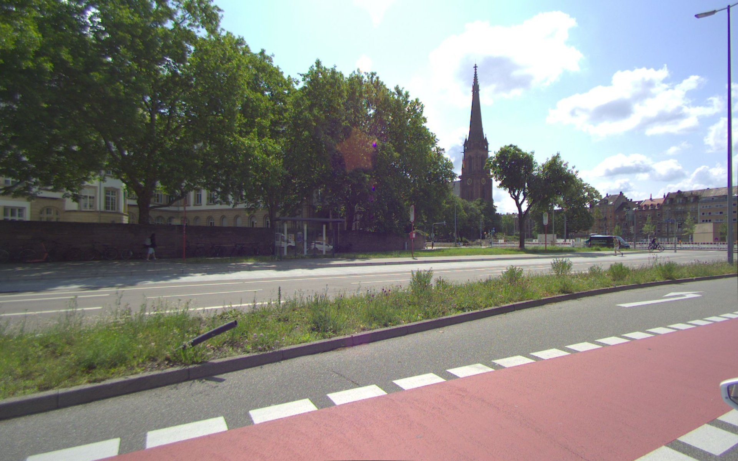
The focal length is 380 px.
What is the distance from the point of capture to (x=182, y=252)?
2190cm

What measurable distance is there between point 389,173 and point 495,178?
1251 cm

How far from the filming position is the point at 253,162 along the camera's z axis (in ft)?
73.7

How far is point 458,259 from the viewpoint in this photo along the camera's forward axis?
25642 millimetres

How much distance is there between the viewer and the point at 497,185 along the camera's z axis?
42183 millimetres

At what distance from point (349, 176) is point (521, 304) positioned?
26.5 meters

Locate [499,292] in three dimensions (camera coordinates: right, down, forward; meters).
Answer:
(2.80, 1.25, 8.29)

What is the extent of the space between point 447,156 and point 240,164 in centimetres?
3588

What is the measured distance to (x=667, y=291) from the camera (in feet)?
33.5

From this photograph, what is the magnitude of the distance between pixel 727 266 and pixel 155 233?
30831 mm

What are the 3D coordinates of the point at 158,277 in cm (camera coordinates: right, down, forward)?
(-862, 171, 1527)

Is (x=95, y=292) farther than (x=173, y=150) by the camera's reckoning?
No

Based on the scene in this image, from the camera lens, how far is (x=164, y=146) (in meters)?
21.6

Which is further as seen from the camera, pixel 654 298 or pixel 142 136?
pixel 142 136

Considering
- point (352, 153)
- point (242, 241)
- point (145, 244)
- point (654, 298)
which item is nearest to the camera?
point (654, 298)

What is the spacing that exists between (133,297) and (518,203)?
38267mm

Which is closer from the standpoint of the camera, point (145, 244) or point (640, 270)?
point (640, 270)

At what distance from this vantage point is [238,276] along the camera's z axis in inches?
633

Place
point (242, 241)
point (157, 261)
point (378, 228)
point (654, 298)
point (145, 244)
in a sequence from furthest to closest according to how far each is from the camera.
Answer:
point (378, 228)
point (242, 241)
point (145, 244)
point (157, 261)
point (654, 298)

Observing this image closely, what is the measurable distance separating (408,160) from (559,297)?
3157 centimetres

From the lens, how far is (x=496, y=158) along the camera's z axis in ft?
135

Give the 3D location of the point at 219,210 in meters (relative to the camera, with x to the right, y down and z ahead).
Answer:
(-24.69, -3.57, 61.25)

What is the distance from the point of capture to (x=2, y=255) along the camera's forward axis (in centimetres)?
1992
